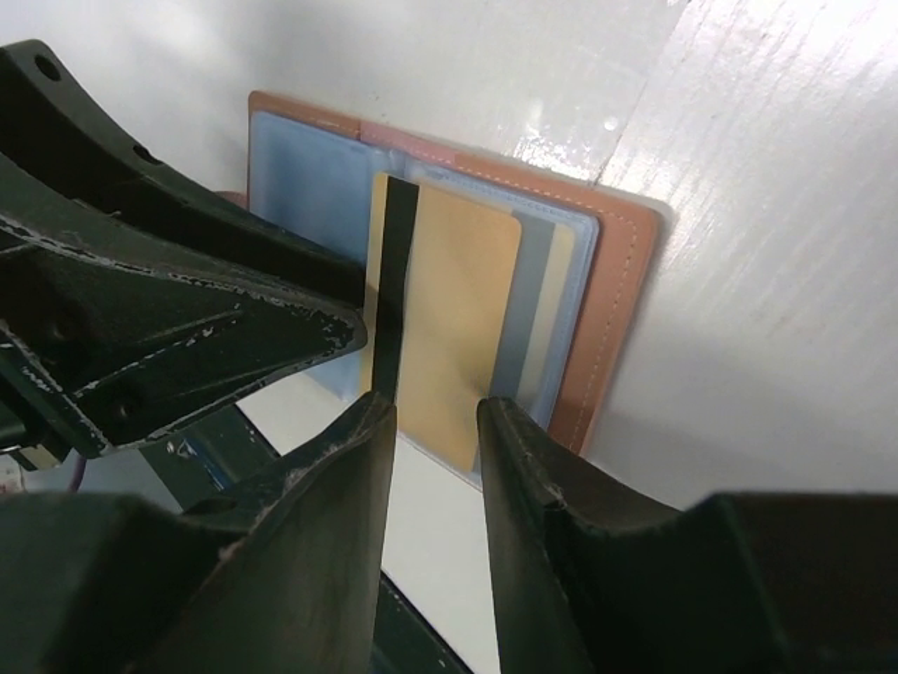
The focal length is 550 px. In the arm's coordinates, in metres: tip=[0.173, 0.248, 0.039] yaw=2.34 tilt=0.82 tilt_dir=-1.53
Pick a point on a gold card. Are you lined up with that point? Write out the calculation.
Gold card: pixel (465, 282)
Going straight down, the gripper lands at: (486, 373)
Offset right in the picture ≈ -0.008 m
Offset up in the picture ≈ 0.026 m
Picture right, in the arm's axes = (cos(yaw), sin(yaw)) = (cos(2.34), sin(2.34)) = (-0.696, 0.718)
Picture up, in the arm's axes = (-sin(yaw), cos(yaw)) = (-0.718, -0.696)
Move = offset right × picture right + offset up × picture up = -0.008 × (-0.696, 0.718) + 0.026 × (-0.718, -0.696) = (-0.013, -0.024) m
New position = tip + move = (0.173, 0.248) + (-0.013, -0.024) = (0.160, 0.224) m
Distance to move = √((-0.013)² + (-0.024)²) = 0.027 m
Lined up (within 0.02 m)? 0.027 ≥ 0.02, so no
